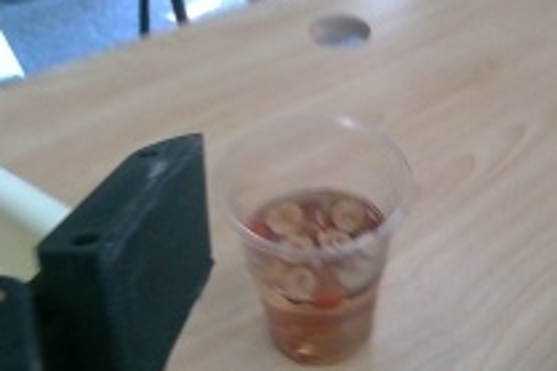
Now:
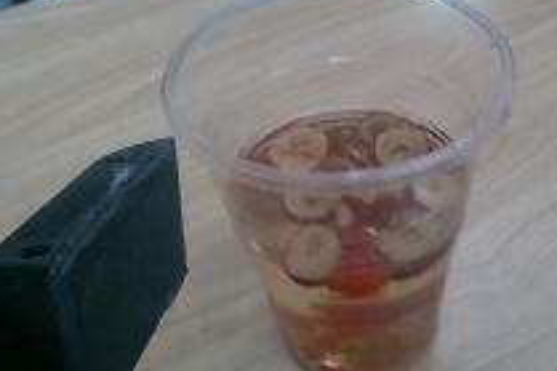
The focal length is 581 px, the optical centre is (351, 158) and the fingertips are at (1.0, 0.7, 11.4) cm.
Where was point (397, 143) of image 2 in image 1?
[346, 213]
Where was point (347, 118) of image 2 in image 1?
[313, 197]
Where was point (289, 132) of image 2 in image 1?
[277, 206]
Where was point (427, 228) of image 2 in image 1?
[366, 267]
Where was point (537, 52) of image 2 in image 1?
[443, 121]
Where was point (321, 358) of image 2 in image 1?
[299, 348]
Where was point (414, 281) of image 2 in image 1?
[358, 299]
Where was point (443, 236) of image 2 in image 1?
[374, 271]
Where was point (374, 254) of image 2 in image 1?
[335, 284]
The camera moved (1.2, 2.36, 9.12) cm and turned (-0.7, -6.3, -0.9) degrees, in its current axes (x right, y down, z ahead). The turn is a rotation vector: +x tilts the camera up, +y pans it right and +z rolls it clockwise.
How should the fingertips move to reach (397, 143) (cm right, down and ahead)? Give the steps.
Match in image 1: (346, 213)
Lens distortion: small
Without the rotation = (346, 213) rotated by (0.7, 6.3, 0.9) degrees = (409, 207)
Disparity in y = 207 - 143 = 64 px
Pixels from centre = 207 - 158 = 49 px
Depth = (focal length * move down - pixels from centre * move ahead) / disparity = (581 * 2.36 - 49 * 9.12) / 64 = (1371.16 - 446.88) / 64 = 924.28 / 64 = 14.4 cm
Right of the camera = (x - centre x) * depth / focal length = (397 - 351) * 14.4 / 581 = 1.1 cm
Down from the camera = (y - centre y) * depth / focal length = (143 - 158) * 14.4 / 581 = -0.4 cm
Offset = (right, down, depth) - fingertips = (1.1, -0.4, 14.4) - (1.0, 0.7, 11.4) = (0.1, -1.1, 3.0) cm
Is that point where the fingertips would close? no
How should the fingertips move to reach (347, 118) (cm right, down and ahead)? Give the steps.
Match in image 1: (313, 197)
Lens distortion: small
Without the rotation = (313, 197) rotated by (0.7, 6.3, 0.9) degrees = (376, 190)
Disparity in y = 190 - 118 = 72 px
Pixels from centre = 190 - 158 = 32 px
Depth = (focal length * move down - pixels from centre * move ahead) / disparity = (581 * 2.36 - 32 * 9.12) / 72 = (1371.16 - 291.84) / 72 = 1079.32 / 72 = 15.0 cm
Right of the camera = (x - centre x) * depth / focal length = (347 - 351) * 15.0 / 581 = -0.1 cm
Down from the camera = (y - centre y) * depth / focal length = (118 - 158) * 15.0 / 581 = -1.0 cm
Offset = (right, down, depth) - fingertips = (-0.1, -1.0, 15.0) - (1.0, 0.7, 11.4) = (-1.1, -1.7, 3.6) cm
Is that point where the fingertips would close? no
